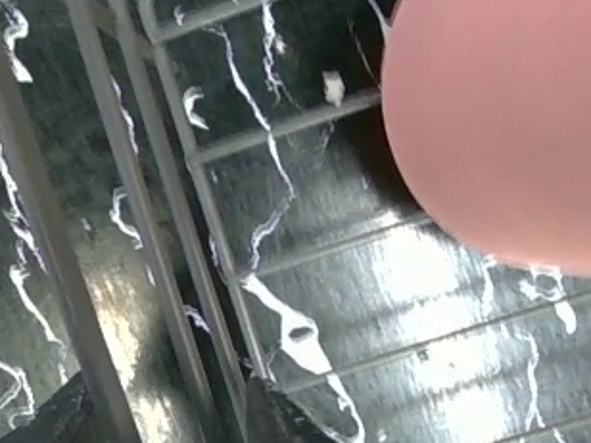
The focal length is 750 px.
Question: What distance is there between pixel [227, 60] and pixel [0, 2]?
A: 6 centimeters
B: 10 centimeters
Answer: A

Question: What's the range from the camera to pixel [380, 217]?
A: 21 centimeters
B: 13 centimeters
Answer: A

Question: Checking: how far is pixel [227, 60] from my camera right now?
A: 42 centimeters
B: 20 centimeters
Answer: B

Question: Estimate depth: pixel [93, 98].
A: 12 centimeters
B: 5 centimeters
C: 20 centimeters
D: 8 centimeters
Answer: C

